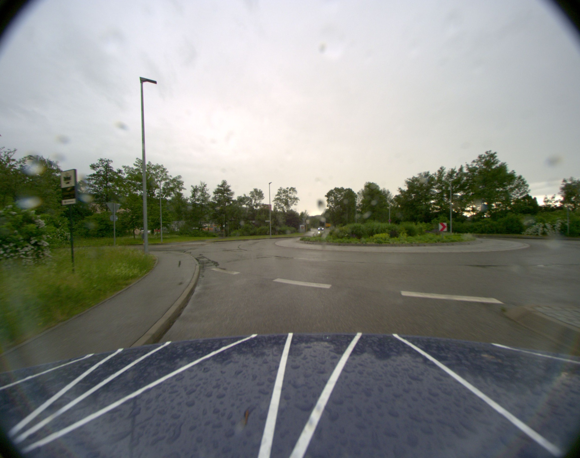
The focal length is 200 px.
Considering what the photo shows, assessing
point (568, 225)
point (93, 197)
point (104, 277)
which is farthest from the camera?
point (93, 197)

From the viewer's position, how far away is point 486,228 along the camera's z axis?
26.0 metres

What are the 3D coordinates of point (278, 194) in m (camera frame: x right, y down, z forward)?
(-4.41, -13.17, 72.46)

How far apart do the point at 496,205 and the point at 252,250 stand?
38.8m

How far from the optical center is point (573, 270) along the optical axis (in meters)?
6.52

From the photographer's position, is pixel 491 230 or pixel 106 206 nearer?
pixel 106 206

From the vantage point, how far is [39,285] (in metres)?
4.53

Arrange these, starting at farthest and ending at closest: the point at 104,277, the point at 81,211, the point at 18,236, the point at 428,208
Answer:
the point at 81,211 > the point at 428,208 > the point at 18,236 > the point at 104,277

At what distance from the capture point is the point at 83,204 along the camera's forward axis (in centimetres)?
3768

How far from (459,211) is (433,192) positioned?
682cm

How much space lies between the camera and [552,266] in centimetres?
724

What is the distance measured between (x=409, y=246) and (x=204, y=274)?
430 inches

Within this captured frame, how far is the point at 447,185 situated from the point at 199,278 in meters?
38.7

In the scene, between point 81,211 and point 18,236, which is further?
point 81,211

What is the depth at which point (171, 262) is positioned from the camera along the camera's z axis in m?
8.90

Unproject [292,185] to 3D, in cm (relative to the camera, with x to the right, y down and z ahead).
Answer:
(36, -1675, 7430)

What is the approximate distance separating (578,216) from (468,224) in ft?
35.0

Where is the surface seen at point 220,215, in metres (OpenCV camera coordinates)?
(-21.39, -4.89, 61.55)

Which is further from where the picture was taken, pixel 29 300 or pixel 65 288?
pixel 65 288

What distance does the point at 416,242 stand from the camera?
12507mm

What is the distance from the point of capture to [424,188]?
3886 cm

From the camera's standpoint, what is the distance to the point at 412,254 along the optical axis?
9.77 meters

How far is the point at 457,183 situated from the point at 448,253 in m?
29.8
